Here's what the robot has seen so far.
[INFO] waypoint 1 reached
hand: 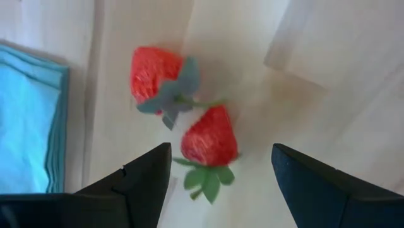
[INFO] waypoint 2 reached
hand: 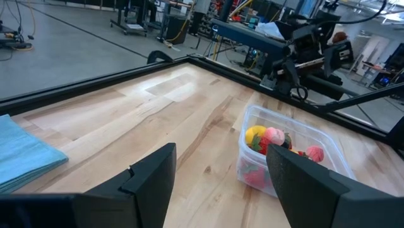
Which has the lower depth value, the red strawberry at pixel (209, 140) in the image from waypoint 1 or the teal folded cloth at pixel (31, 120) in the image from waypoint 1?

red strawberry

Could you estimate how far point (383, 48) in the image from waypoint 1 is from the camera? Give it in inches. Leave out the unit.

4.4

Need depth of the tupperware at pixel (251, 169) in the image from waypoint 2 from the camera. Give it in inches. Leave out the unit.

11.5

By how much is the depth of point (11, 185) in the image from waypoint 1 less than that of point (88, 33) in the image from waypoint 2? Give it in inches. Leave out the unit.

117.8

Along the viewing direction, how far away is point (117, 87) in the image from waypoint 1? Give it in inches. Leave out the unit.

5.4

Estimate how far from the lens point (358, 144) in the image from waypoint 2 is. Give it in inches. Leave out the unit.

24.0

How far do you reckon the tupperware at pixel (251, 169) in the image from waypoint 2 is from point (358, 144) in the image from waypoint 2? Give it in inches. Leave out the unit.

20.1

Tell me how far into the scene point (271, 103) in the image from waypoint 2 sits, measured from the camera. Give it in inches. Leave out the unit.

27.3

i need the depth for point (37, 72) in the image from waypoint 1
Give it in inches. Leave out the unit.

4.9

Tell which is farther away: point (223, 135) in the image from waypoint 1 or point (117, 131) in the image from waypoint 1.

point (117, 131) in the image from waypoint 1

